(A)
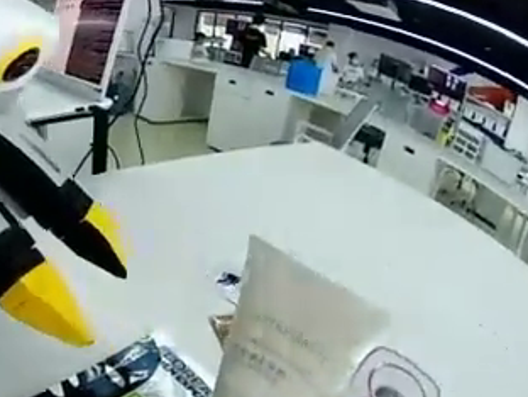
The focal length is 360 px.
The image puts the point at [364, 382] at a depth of 4.4 inches.
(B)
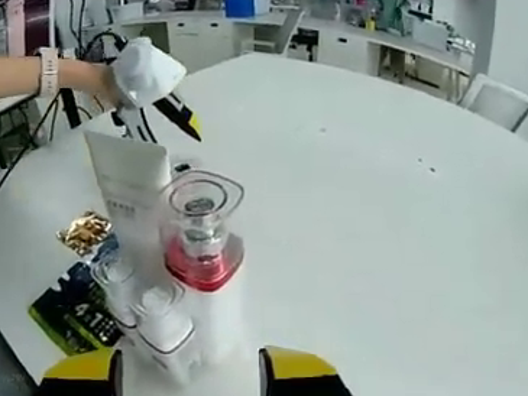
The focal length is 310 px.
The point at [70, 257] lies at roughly 11.7 inches from the camera.
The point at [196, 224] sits 5.6 inches from the camera.
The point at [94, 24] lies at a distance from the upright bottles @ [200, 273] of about 164.4 inches.
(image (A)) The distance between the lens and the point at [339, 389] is 4.7 inches.
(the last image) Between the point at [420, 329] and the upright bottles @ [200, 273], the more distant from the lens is the point at [420, 329].
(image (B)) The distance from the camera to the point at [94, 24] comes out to 118.0 inches.
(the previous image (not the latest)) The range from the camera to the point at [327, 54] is 218.1 inches.
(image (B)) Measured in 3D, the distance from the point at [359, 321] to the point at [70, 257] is 12.7 inches.
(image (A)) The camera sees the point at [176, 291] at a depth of 14.4 inches.
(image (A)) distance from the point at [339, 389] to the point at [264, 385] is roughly 1.3 inches
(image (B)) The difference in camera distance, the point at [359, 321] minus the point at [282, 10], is -116.5 inches.
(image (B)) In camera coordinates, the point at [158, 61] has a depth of 11.6 inches.
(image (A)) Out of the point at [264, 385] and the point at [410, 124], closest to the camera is the point at [264, 385].
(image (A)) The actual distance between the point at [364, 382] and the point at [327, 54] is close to 237.7 inches.
